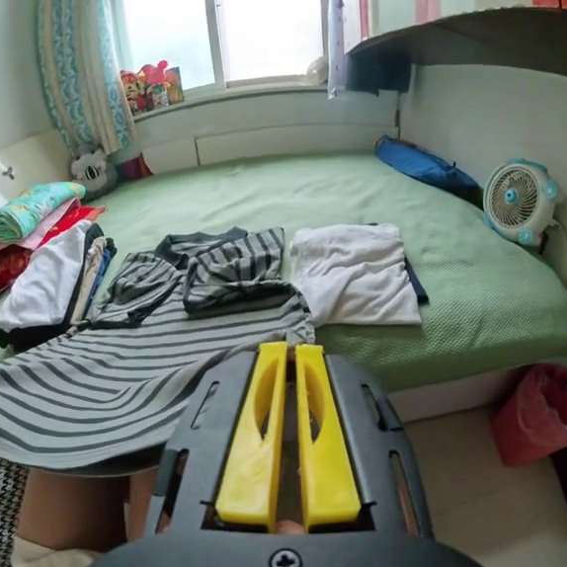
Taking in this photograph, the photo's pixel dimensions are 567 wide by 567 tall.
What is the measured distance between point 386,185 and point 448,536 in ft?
4.38

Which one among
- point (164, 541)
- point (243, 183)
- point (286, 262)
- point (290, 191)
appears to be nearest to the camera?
point (164, 541)

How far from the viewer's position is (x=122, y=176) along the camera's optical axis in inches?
71.32

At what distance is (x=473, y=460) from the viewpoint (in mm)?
645

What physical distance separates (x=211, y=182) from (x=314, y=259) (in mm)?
1058

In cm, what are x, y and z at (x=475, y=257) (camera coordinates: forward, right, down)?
(66.2, 52.2, -10.0)

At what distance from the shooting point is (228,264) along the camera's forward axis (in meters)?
0.65

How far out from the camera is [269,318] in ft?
1.72

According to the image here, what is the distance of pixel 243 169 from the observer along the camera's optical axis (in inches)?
62.74

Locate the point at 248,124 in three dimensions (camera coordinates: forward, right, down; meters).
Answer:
(1.758, -0.238, -1.078)

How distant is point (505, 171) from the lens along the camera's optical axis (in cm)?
76.1

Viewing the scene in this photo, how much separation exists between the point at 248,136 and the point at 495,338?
6.080 feet

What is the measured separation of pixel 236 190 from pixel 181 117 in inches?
37.60

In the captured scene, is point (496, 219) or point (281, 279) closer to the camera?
point (281, 279)

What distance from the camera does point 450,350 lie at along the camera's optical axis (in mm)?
477

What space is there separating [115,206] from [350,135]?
1.55 m

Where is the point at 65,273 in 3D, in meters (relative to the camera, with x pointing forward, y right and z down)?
(0.634, -0.591, -0.063)

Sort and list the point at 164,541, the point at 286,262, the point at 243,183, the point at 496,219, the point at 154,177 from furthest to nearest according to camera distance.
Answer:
the point at 154,177 → the point at 243,183 → the point at 496,219 → the point at 286,262 → the point at 164,541

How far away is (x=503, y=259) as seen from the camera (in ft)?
2.13

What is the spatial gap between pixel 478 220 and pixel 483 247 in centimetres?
23.0

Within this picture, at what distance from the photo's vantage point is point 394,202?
3.207 feet

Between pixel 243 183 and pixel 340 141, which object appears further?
pixel 340 141

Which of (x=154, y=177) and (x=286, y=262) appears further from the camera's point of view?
(x=154, y=177)
